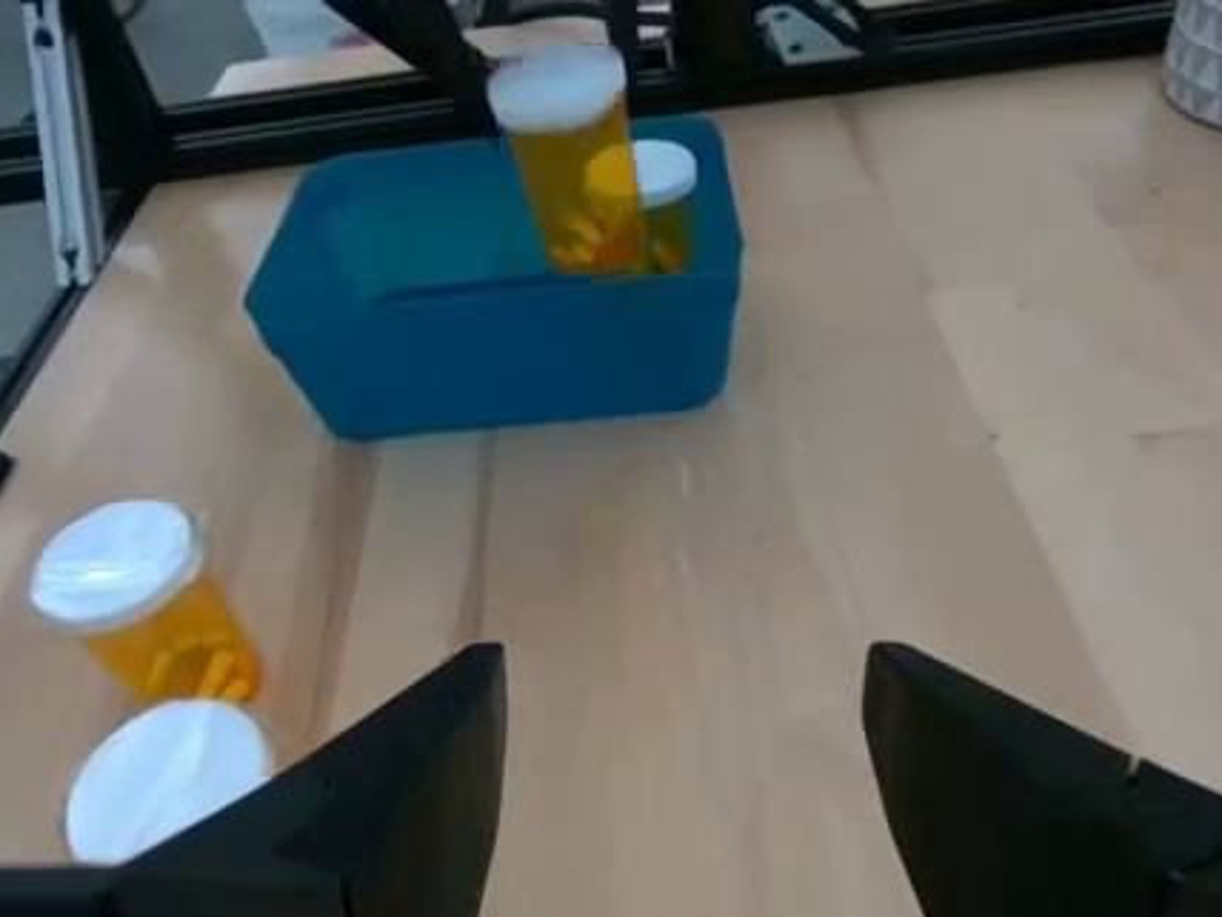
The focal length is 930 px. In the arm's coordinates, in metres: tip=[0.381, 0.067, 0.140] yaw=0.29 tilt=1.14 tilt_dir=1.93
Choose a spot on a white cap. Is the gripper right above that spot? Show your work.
White cap: at (124, 555)
Going straight down, the gripper lands: below the image
Gap right in the image ≈ -0.155 m
Gap up in the image ≈ 0.109 m
Image right, in the arm's axes = (cos(yaw), sin(yaw)) = (cos(0.29), sin(0.29)) = (0.958, 0.286)
Image up, in the arm's axes = (-sin(yaw), cos(yaw)) = (-0.286, 0.958)
Move = gap right × image right + gap up × image up = -0.155 × (0.958, 0.286) + 0.109 × (-0.286, 0.958) = (-0.180, 0.060) m
New position = tip + move = (0.381, 0.067) + (-0.180, 0.060) = (0.201, 0.127) m
Length of the move = √((-0.180)² + 0.060²) = 0.190 m
Lined up (within 0.02 m)? 0.190 ≥ 0.02, so no
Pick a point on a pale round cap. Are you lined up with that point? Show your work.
Pale round cap: at (181, 761)
Going straight down, the gripper lands: below the image
Gap right in the image ≈ -0.118 m
Gap up in the image ≈ 0.045 m
Image right, in the arm's axes = (cos(yaw), sin(yaw)) = (cos(0.29), sin(0.29)) = (0.958, 0.286)
Image up, in the arm's axes = (-sin(yaw), cos(yaw)) = (-0.286, 0.958)
Move = gap right × image right + gap up × image up = -0.118 × (0.958, 0.286) + 0.045 × (-0.286, 0.958) = (-0.126, 0.009) m
New position = tip + move = (0.381, 0.067) + (-0.126, 0.009) = (0.255, 0.076) m
Length of the move = √((-0.126)² + 0.009²) = 0.126 m
Lined up (within 0.02 m)? 0.126 ≥ 0.02, so no
